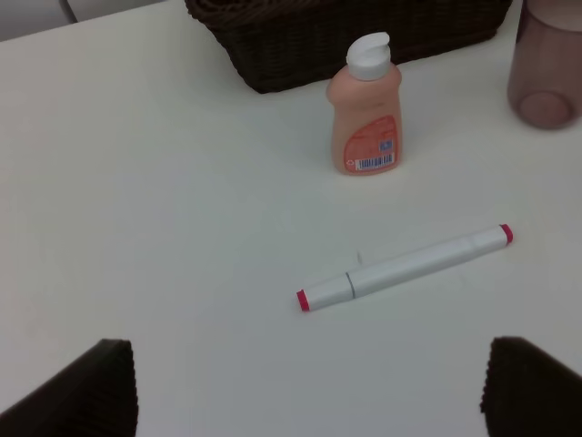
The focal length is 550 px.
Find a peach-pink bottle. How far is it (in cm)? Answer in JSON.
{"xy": [366, 113], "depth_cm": 39.2}
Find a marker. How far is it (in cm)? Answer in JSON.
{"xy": [405, 266], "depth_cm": 38.3}
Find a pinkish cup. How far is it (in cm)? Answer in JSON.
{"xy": [546, 64], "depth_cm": 40.0}
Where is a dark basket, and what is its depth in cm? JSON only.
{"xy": [318, 37], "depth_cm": 46.4}
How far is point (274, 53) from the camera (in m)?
0.465
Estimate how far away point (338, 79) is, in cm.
38.1
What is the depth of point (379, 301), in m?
0.381
